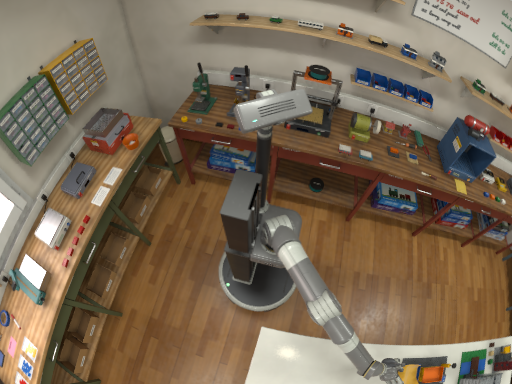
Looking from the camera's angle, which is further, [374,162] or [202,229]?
[202,229]

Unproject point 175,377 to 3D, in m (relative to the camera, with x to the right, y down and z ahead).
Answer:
(-0.634, 1.462, 1.382)

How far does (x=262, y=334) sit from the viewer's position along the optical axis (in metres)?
0.959

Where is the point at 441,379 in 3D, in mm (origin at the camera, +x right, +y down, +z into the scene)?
(968, 979, 672)

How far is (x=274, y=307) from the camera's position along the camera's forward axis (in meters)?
1.519

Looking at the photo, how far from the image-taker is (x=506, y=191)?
1370mm

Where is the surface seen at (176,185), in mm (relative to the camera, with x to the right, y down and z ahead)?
(-824, -67, 2355)

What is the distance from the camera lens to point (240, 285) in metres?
1.592

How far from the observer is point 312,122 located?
1.540 metres

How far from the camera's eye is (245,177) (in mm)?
849

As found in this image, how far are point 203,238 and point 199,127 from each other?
3.245 feet

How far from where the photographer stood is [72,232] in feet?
3.694

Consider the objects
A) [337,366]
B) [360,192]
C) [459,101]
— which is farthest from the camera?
[360,192]

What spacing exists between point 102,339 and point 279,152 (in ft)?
7.171

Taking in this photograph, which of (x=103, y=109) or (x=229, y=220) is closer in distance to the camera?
(x=229, y=220)

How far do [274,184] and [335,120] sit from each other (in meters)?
0.786

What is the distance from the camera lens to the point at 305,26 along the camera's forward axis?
1.219 metres

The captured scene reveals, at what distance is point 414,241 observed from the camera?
204.0cm

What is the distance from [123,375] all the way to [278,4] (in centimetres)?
306.6

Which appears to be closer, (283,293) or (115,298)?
(283,293)

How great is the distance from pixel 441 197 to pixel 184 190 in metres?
2.371

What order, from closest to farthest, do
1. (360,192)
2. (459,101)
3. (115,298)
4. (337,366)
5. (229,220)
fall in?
1. (229,220)
2. (337,366)
3. (459,101)
4. (115,298)
5. (360,192)

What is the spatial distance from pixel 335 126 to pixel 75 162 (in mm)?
1989
